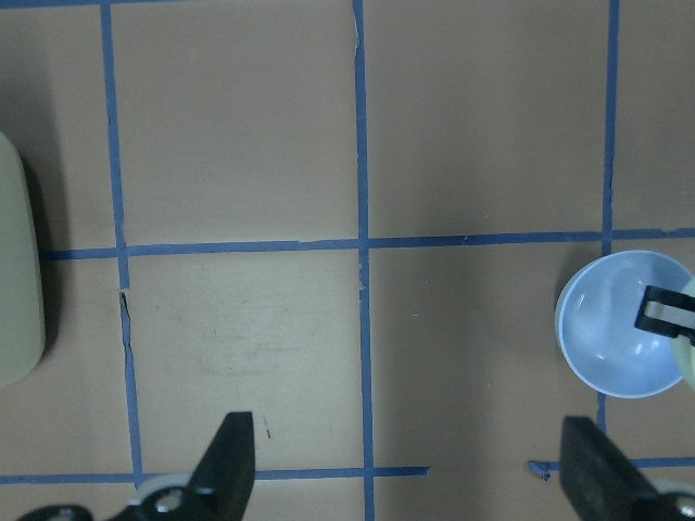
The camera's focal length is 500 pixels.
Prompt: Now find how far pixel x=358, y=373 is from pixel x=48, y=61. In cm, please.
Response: 43.7

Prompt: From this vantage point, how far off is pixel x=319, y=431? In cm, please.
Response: 52.7

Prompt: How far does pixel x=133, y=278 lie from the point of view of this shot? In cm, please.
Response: 51.3

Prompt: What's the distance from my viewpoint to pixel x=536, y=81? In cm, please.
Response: 48.6

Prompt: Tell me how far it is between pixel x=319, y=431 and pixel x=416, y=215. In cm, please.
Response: 24.6

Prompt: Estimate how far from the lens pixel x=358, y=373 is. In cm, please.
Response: 52.0

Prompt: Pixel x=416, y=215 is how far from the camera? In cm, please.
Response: 50.2

